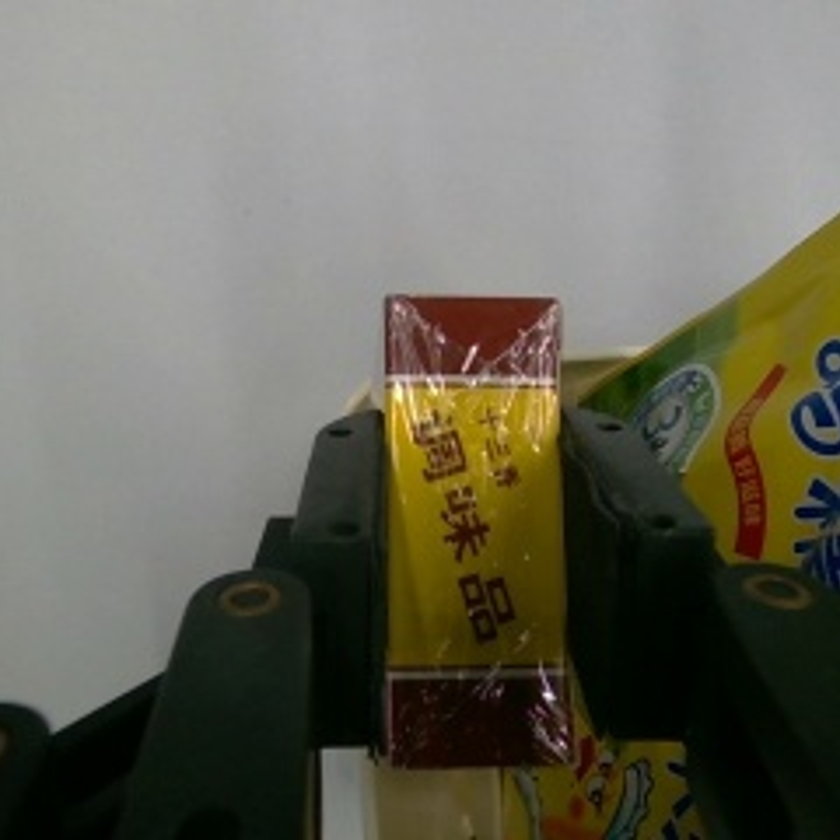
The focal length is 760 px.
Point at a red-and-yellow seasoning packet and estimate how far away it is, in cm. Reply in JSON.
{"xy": [474, 579], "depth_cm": 9.5}
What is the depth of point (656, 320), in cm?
27.5
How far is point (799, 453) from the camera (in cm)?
12.9
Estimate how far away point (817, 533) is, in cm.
12.1
